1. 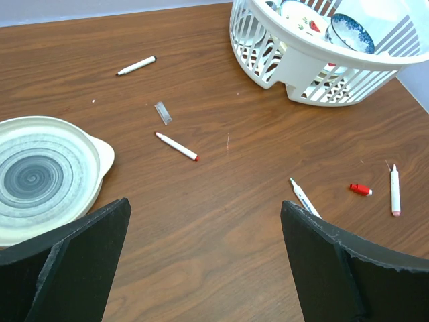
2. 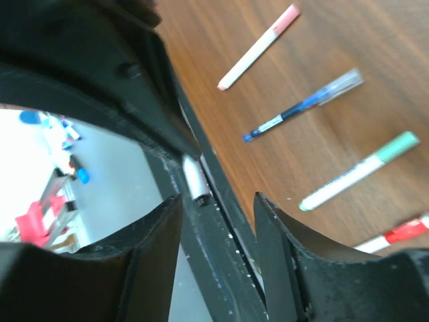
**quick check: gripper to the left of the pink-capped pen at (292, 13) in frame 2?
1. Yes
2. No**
1.

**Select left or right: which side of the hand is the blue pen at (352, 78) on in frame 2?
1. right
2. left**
1.

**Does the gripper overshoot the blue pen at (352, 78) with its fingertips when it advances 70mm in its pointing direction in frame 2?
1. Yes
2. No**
2.

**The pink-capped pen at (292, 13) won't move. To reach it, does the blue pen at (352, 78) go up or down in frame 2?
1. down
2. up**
2.

